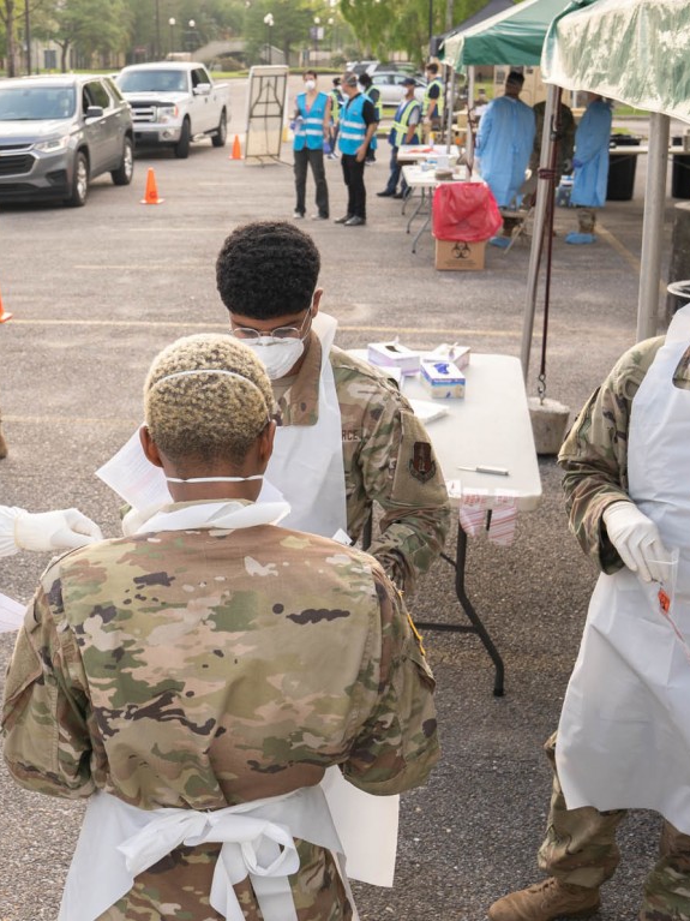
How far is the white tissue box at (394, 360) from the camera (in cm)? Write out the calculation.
Endpoints: (366, 347), (420, 364)
Actual span ≈ 28.1 cm
Span in pixels = √((420 - 366)² + (364 - 347)²) = 57 px
Focal length ≈ 1210 px
Depth = focal length × actual span / span in pixels = 1210 × 28.1 / 57 = 596.5 cm
